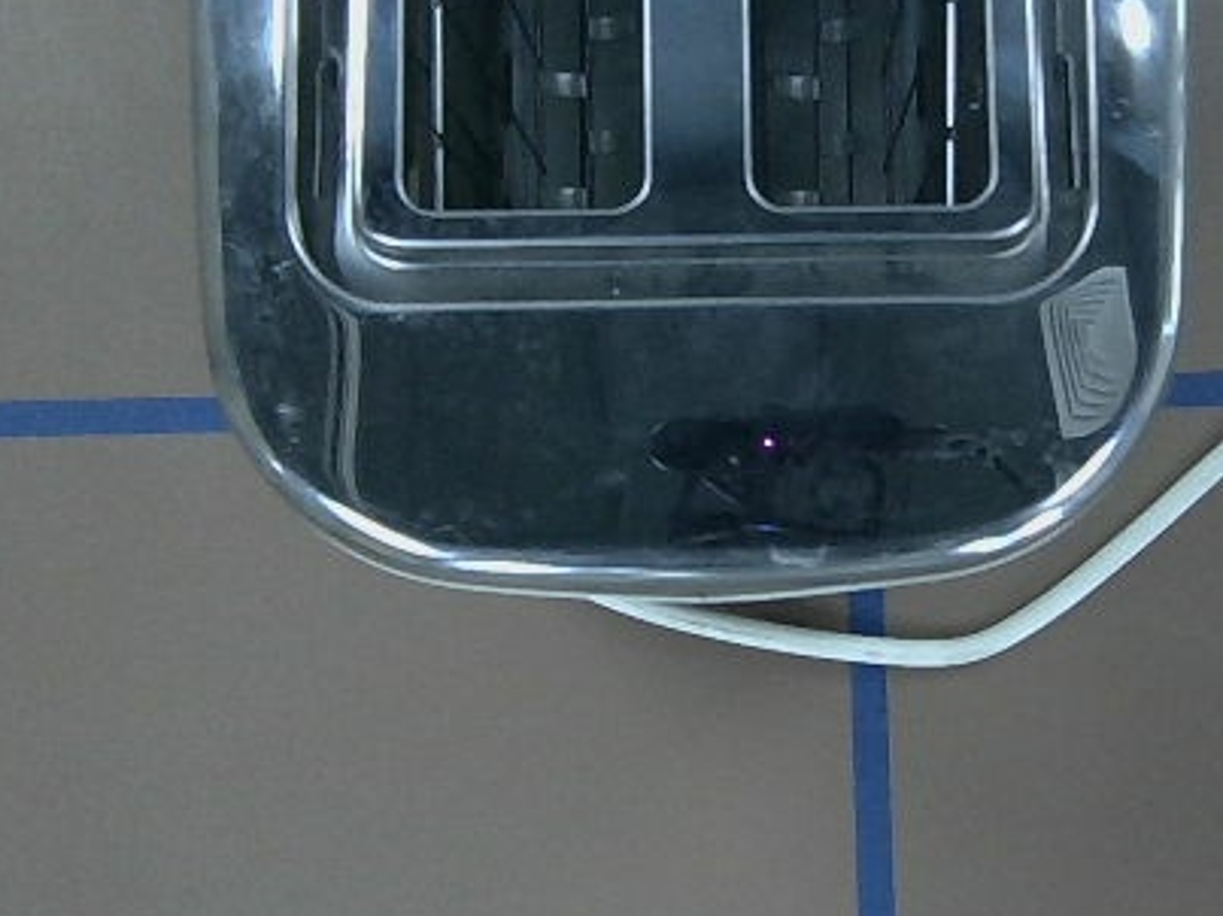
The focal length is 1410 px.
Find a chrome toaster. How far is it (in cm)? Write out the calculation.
Pixel: (681, 116)
Edge pixels: (201, 148), (1178, 148)
Apparent size = 1178 - 201 = 977 px
Physical size ~ 15.1 cm
Distance = focal length * physical size / apparent size = 1410 * 15.1 / 977 = 21.8 cm
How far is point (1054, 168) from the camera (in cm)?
21.9
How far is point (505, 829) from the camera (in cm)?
38.5
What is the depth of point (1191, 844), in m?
0.388
